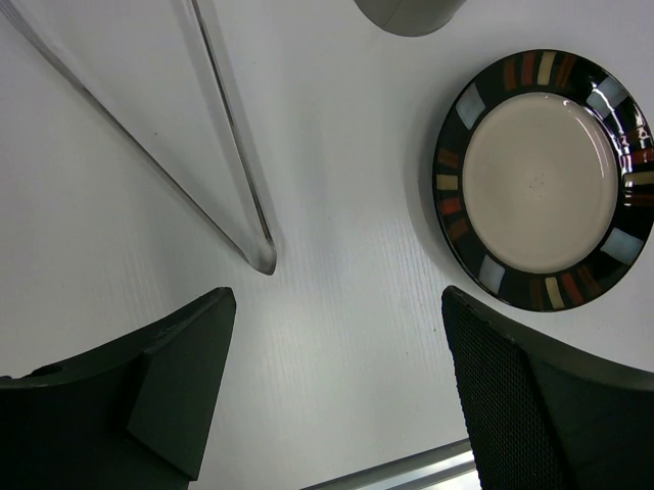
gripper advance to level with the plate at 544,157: 8.2 inches
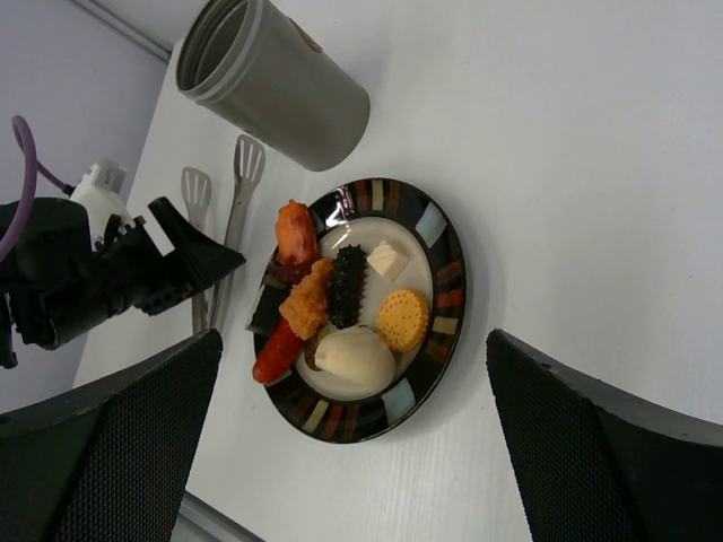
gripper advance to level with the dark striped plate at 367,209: 8.7 inches
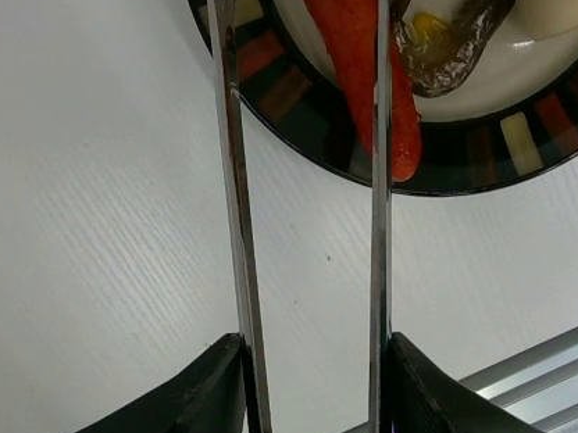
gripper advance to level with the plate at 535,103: 5.4 inches
